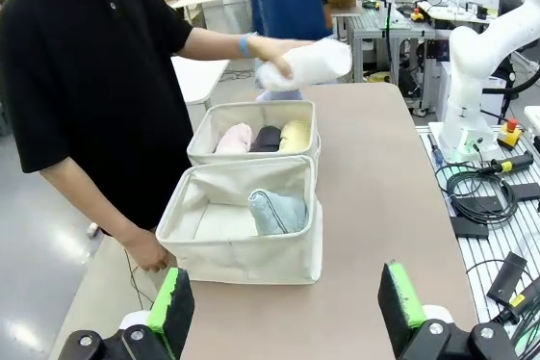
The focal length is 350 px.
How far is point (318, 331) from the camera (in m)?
0.547
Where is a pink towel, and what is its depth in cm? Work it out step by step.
Position in the image: (236, 141)
Opposite edges: (221, 138), (252, 138)
Span in pixels = 252 - 221 = 31 px
Physical span ≈ 7.8 cm
Depth = focal length · physical span / span in pixels = 350 · 7.8 / 31 = 88.1 cm
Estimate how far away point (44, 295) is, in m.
1.701
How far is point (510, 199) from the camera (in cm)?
85.7
